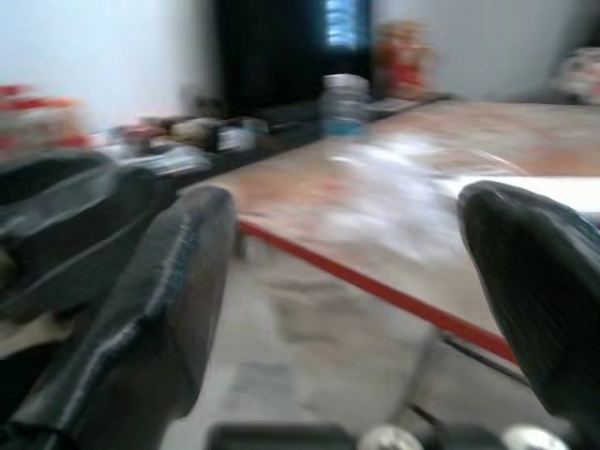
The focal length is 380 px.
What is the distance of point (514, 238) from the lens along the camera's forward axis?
7.6 centimetres

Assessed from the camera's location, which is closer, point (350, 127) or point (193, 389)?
point (193, 389)

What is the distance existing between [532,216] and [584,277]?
0.016 m

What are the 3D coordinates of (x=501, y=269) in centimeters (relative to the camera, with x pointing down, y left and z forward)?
(1.0, -4.3, 8.1)

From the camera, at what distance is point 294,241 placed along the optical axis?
15.61 inches

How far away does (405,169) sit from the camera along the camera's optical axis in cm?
41.2

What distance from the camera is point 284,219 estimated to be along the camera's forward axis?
446mm

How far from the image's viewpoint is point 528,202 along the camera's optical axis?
0.076 meters

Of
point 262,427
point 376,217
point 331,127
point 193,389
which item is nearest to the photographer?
point 262,427

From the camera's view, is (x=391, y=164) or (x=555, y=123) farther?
(x=555, y=123)

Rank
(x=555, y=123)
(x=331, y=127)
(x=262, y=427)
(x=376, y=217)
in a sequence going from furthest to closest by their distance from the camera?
(x=555, y=123), (x=331, y=127), (x=376, y=217), (x=262, y=427)

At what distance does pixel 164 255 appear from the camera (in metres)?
0.062

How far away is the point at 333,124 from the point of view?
2.101 feet

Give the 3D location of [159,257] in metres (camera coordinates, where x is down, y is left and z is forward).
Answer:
(0.006, 0.023, 0.062)

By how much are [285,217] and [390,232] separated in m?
0.143

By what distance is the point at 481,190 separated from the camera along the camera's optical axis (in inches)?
3.51

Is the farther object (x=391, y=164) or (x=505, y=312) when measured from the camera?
(x=391, y=164)

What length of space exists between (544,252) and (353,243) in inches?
11.71

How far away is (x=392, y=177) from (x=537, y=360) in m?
0.327

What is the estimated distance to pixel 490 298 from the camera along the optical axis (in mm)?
88

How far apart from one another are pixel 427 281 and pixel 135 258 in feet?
0.931

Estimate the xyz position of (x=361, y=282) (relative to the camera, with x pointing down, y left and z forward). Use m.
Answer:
(0.055, -0.055, 0.341)
